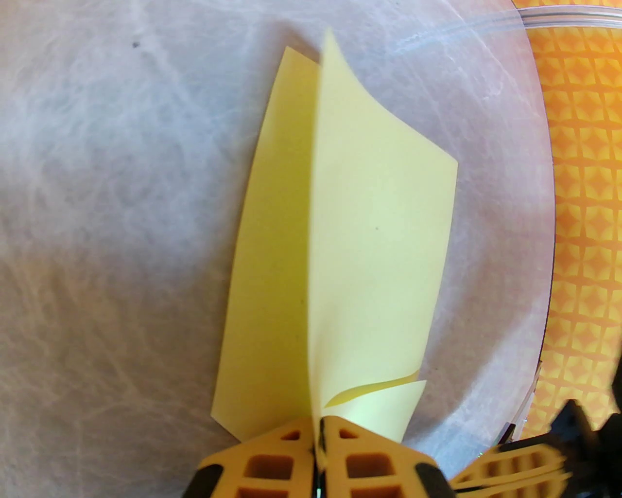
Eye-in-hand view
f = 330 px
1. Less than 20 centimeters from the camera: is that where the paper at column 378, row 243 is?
Yes.
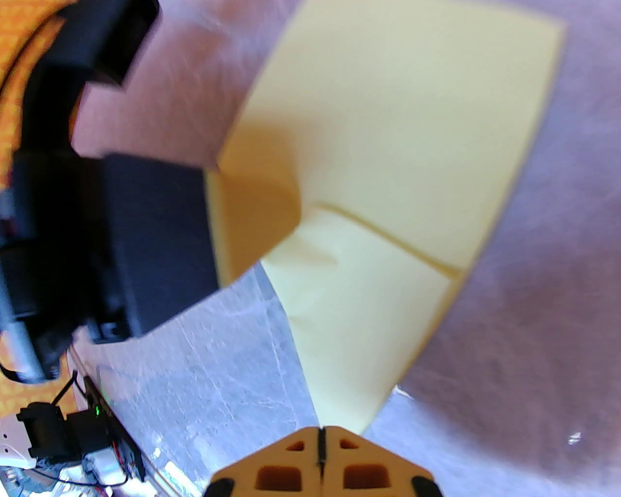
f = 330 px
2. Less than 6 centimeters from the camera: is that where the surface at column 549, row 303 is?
No.
